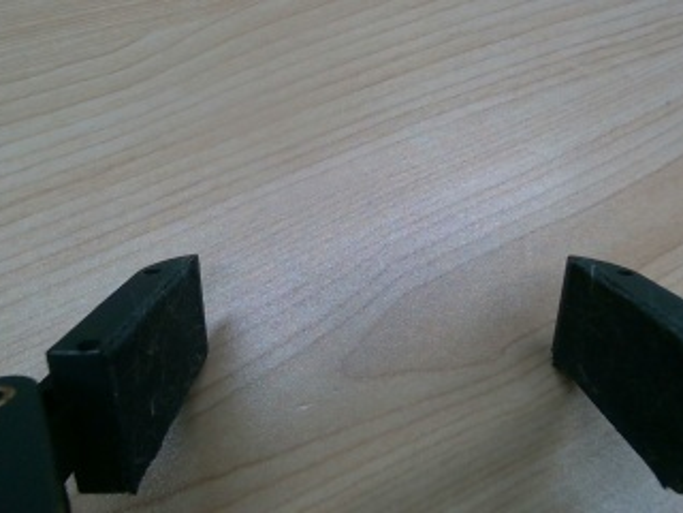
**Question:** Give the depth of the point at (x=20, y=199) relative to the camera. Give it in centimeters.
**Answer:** The camera is 12.2 centimeters from the point at (x=20, y=199).

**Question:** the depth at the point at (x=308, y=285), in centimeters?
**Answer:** That's 11.2 centimeters.

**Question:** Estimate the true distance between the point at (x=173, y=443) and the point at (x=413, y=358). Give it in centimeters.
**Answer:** approx 5.4 centimeters

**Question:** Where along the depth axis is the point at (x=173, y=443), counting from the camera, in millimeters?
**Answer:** It's roughly 94 millimeters from the lens.

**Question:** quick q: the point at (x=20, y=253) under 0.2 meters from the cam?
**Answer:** yes

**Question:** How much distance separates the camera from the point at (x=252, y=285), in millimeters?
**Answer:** Depth: 111 millimeters.

